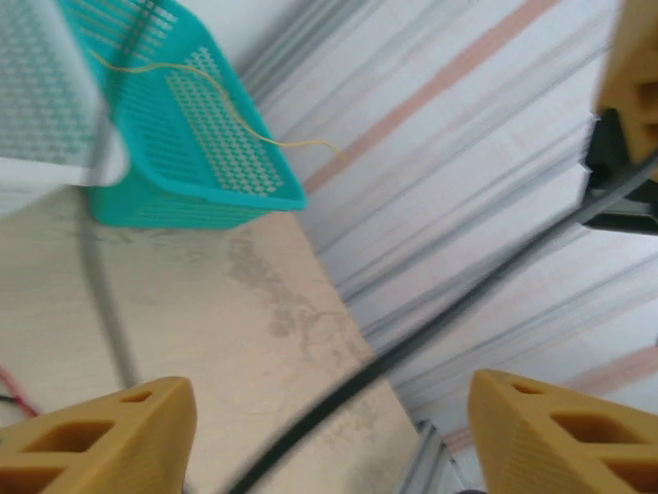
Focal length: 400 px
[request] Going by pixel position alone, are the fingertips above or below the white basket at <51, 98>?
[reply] Below.
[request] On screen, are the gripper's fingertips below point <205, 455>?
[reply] No.
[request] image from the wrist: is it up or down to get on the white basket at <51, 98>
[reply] up
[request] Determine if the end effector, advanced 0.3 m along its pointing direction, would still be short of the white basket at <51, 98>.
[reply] No.
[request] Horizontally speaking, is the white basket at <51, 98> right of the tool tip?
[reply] No.
